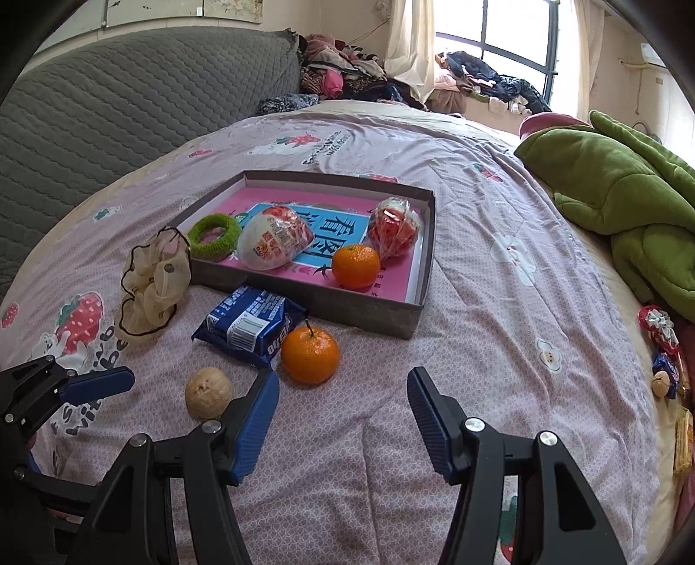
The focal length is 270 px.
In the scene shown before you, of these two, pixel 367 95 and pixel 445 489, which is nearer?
pixel 445 489

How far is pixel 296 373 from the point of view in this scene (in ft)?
0.533

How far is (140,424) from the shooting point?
0.450 feet

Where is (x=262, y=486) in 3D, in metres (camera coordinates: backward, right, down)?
(-0.124, -0.048, 0.106)

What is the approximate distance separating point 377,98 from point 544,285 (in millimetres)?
1869

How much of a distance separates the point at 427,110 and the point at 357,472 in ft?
7.671

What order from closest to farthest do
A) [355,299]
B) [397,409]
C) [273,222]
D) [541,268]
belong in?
[397,409] → [355,299] → [273,222] → [541,268]

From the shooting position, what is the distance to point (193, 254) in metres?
0.242

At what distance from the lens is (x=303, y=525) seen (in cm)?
11.0

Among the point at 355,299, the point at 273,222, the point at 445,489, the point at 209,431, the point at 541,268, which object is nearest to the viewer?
the point at 209,431

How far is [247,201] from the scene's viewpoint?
355mm

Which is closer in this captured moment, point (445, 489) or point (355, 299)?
point (445, 489)

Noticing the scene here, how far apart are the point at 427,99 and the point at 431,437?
105.49 inches

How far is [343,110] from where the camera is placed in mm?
1012

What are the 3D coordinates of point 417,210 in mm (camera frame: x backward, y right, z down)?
(-332, 96, -126)

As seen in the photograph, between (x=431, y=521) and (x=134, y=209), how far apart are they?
0.586 m

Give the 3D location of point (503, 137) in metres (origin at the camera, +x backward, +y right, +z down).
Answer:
(-0.933, 0.767, -0.806)

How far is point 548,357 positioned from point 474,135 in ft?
3.453

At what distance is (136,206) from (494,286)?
582 millimetres

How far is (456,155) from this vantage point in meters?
0.519

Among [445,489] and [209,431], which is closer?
[209,431]

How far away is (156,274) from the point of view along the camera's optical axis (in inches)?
6.91

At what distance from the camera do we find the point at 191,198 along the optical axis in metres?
0.356
